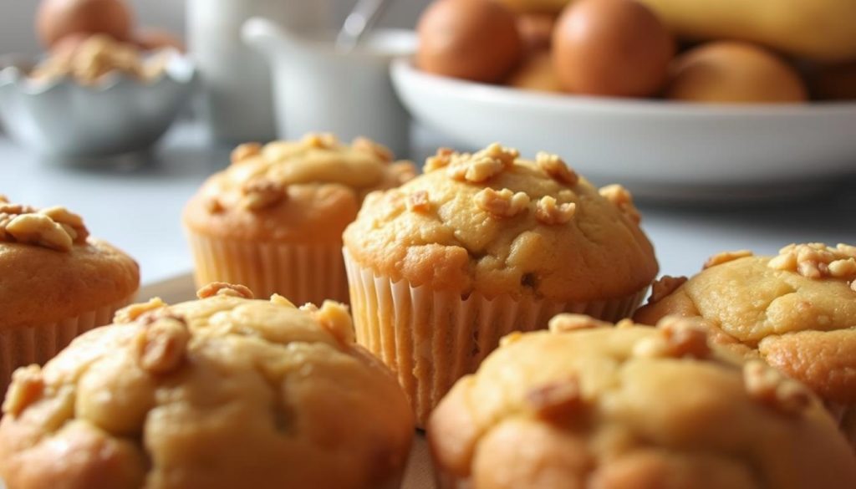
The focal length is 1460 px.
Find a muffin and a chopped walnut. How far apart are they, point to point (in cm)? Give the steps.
Muffin: at (486, 262), depth ≈ 34.0 cm
Chopped walnut: at (481, 164), depth ≈ 34.9 cm
Difference across the image ≈ 2.3 cm
Depth difference = 34.9 − 34.0 = 0.9 cm
Total distance = √(difference across the image² + depth difference²) = √(2.3² + 0.9²) = 2.5 cm
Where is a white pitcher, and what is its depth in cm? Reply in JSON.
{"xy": [333, 83], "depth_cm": 58.7}
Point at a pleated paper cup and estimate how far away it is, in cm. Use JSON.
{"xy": [447, 328], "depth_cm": 35.1}
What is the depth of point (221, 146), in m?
0.665
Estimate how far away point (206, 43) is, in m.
0.627
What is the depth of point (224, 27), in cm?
61.8
